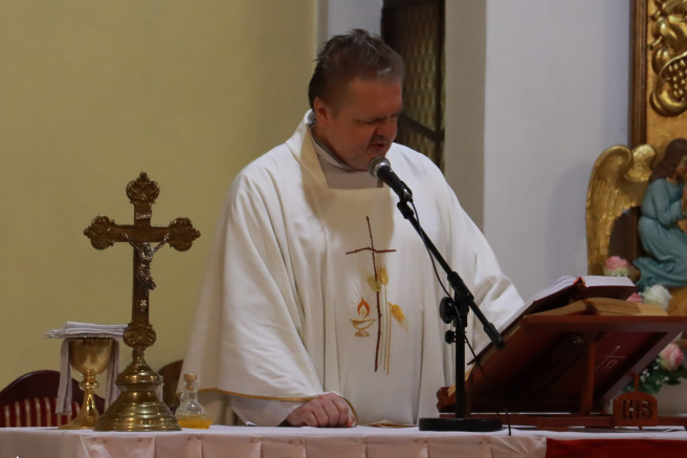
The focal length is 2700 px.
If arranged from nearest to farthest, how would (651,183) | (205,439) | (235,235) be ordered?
(205,439) < (235,235) < (651,183)

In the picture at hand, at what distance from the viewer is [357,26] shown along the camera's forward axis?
49.8ft

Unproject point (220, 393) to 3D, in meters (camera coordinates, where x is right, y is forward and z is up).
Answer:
(-0.37, 8.21, -0.50)

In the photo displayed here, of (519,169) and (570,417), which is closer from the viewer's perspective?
(570,417)

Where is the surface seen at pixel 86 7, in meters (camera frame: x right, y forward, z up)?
(-1.27, 13.30, 1.09)

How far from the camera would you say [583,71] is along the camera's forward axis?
40.6 feet

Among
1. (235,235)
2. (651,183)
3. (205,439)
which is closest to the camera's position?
(205,439)

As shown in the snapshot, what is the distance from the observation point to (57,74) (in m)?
13.1

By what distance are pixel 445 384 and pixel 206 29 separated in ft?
18.9

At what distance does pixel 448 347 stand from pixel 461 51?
429 centimetres

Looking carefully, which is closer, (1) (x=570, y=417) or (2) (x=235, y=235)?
(1) (x=570, y=417)

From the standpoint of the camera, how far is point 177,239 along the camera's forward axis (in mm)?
6927

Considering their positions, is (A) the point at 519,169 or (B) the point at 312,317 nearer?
(B) the point at 312,317

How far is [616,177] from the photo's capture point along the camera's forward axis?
12097 mm

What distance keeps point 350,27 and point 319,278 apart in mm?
6615

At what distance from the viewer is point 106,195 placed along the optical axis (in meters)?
13.2

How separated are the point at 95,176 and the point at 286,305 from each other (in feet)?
16.8

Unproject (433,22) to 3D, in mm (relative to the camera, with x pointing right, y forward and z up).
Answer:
(494, 14854, 1137)

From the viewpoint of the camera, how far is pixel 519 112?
1239 cm

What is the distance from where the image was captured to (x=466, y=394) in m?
6.60

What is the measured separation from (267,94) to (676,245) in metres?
3.17

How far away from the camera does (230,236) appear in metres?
8.34

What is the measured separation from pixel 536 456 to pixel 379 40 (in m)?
2.78
